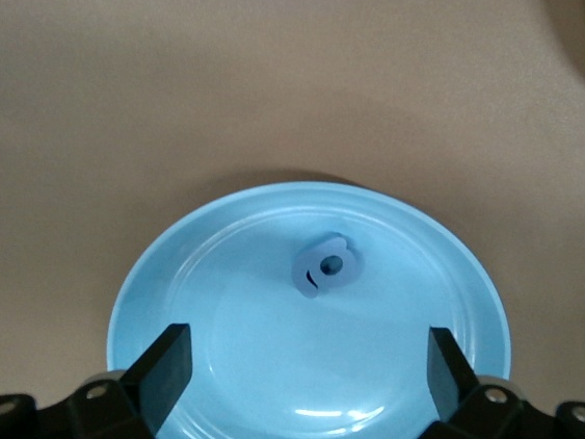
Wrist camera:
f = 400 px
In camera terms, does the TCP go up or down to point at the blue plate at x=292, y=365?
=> Should be down.
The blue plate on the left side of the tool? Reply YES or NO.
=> YES.
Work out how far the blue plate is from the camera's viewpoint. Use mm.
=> I'd estimate 221 millimeters.
